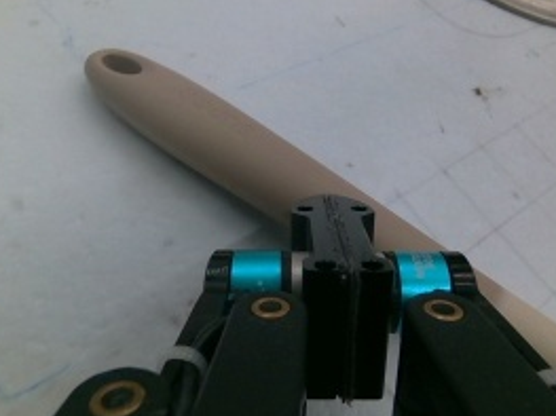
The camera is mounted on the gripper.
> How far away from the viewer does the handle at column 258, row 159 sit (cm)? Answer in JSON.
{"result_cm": 10}
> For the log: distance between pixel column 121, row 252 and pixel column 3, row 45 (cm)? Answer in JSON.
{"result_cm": 8}
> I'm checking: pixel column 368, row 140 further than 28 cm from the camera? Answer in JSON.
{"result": false}
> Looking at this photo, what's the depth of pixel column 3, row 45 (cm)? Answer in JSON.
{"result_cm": 14}
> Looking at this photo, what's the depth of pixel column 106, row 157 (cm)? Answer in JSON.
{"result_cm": 13}
